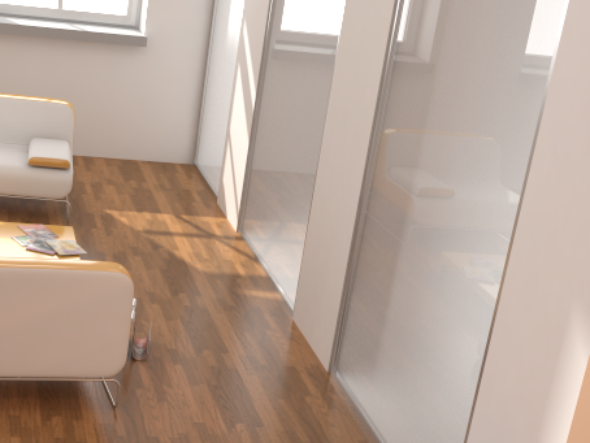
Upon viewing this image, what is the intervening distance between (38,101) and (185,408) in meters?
3.42

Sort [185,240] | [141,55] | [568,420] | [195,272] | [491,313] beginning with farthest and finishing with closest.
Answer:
[141,55], [185,240], [195,272], [491,313], [568,420]

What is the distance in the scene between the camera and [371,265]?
531 cm

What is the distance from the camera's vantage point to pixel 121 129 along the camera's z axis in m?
9.22

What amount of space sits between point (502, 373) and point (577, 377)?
18.8 inches

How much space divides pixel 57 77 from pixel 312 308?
3.86 metres

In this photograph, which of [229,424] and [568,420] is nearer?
[568,420]

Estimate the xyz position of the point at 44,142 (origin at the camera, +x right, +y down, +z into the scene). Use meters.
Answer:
(-1.67, -0.54, 7.64)

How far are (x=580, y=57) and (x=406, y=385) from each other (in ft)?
5.51

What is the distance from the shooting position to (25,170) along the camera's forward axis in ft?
23.8

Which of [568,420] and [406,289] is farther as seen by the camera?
[406,289]

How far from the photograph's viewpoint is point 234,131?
8051mm

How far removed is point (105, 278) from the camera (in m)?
4.70

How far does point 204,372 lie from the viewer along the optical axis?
18.0ft

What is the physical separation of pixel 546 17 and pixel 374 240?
63.7 inches

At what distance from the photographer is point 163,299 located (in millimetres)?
6342

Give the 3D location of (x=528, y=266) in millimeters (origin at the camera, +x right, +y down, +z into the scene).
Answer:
(751, 151, 3859)

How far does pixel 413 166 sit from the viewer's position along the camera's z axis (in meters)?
4.92

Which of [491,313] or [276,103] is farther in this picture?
[276,103]

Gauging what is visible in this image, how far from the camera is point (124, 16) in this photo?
928cm

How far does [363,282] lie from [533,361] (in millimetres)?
1687

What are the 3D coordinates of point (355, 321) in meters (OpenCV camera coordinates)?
(0.28, 0.47, 5.45)

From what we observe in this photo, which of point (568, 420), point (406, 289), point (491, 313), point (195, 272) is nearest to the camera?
point (568, 420)
